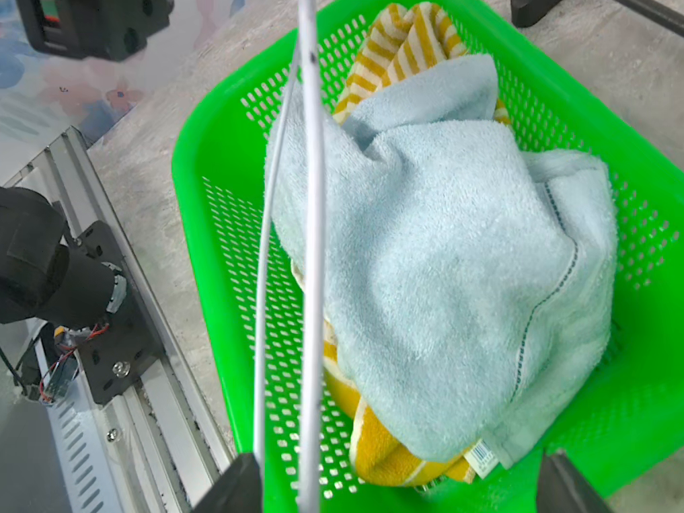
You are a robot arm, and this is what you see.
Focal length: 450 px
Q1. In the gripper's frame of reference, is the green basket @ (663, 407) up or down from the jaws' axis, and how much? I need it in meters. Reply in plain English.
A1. It's 0.063 m down in the gripper's frame.

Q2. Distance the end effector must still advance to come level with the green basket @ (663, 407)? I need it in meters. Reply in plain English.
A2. Something like 0.077 m.

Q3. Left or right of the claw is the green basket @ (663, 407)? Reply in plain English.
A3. From what I can see, right.

